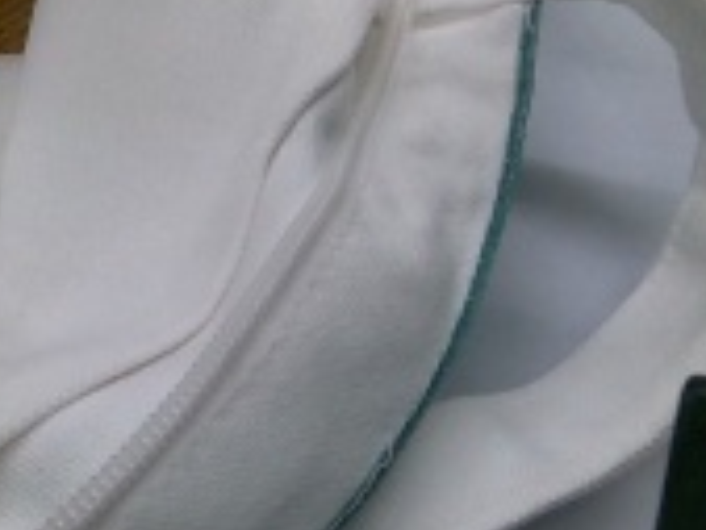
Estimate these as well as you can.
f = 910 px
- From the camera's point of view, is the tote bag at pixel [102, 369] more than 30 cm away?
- No
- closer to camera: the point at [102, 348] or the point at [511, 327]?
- The point at [102, 348]
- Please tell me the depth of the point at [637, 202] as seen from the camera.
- 21.5 cm
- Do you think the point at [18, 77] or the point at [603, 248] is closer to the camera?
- The point at [18, 77]
